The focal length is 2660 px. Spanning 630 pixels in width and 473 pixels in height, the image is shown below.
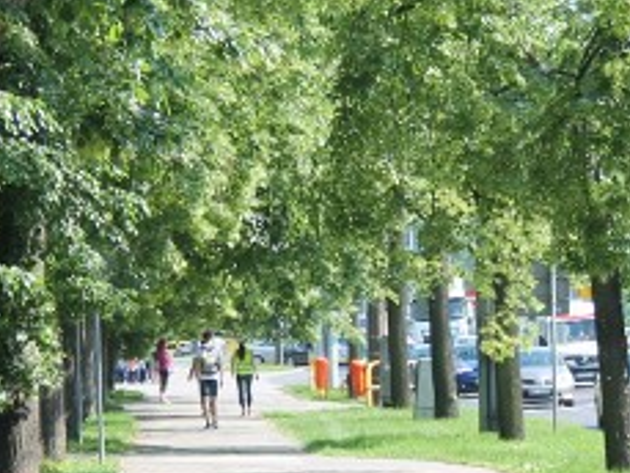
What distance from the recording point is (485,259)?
3465cm

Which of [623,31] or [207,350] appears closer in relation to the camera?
[623,31]

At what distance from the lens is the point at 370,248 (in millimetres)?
37276

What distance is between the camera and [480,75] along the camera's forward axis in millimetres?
24915

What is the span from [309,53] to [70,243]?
542cm

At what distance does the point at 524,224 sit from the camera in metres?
30.1

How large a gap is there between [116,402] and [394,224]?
41.5 meters

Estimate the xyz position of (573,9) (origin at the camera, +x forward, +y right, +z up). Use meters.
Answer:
(24.47, 2.38, 2.09)

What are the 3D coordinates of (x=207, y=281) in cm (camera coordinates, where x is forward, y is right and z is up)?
(4657, -188, -80)

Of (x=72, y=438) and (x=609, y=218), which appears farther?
(x=72, y=438)

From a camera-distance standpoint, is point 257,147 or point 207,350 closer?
point 257,147

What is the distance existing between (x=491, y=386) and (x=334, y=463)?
474 inches

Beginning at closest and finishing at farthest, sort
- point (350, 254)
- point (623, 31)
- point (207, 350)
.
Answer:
point (623, 31) < point (350, 254) < point (207, 350)

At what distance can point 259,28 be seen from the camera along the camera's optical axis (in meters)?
23.1

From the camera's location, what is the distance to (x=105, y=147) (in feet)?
70.6

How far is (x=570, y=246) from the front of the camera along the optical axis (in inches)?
1034

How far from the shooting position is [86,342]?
49.3m

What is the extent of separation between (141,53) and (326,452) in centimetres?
2622

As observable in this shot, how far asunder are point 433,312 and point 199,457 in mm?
10553

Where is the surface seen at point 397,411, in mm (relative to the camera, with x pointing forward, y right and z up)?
(56707, 1756, -3720)

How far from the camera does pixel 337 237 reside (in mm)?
32951

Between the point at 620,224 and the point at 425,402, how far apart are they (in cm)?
2564

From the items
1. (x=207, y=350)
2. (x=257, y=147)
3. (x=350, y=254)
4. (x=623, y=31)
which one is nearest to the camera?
(x=623, y=31)
